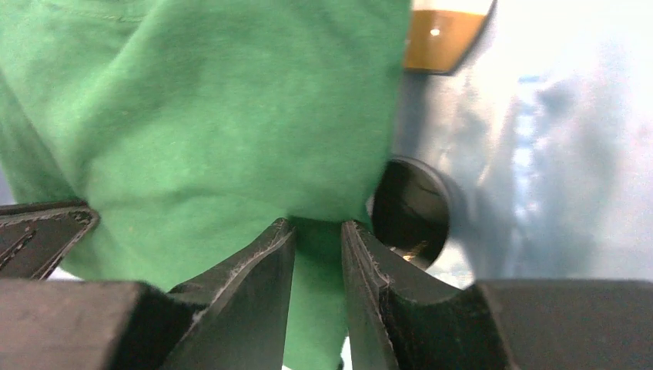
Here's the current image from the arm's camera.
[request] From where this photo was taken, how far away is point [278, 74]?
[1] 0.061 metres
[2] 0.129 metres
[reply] [2] 0.129 metres
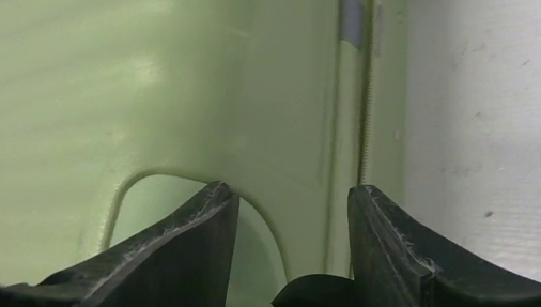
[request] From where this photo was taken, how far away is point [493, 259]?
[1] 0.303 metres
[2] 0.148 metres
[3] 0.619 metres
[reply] [1] 0.303 metres
